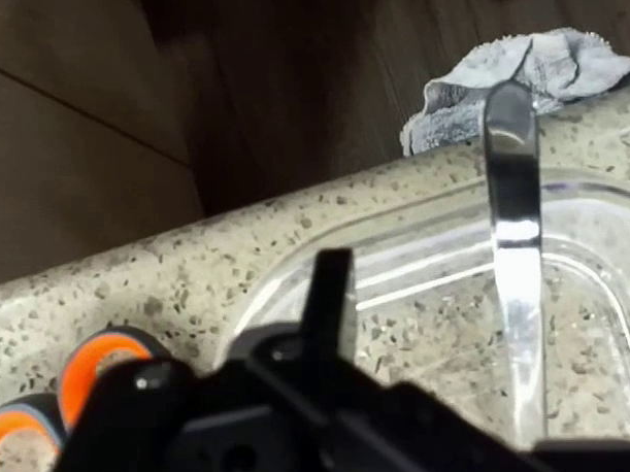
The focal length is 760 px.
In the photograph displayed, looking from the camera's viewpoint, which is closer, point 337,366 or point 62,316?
point 337,366

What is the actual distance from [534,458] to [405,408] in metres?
0.02

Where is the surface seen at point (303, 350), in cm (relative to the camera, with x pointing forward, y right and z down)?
(11.8, -0.1, 1.8)

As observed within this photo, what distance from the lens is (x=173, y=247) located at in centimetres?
24.2

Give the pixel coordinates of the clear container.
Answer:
(629, 236)

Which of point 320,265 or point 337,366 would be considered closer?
point 337,366

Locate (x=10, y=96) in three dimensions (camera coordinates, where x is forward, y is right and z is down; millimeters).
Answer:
(552, -206, -97)

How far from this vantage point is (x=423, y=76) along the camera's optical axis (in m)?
1.09

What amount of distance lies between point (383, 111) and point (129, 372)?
1.00 meters

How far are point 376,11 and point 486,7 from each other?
0.531 ft

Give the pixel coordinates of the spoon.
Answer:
(517, 246)

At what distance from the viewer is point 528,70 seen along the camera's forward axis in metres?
0.32

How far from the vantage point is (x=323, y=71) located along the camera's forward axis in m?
1.10

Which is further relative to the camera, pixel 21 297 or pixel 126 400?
pixel 21 297

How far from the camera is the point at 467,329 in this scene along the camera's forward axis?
229 millimetres

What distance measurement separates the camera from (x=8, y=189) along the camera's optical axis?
0.51 metres

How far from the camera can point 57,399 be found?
0.768 feet

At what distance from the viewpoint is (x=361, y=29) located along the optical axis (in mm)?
1098

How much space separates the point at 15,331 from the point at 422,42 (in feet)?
3.06
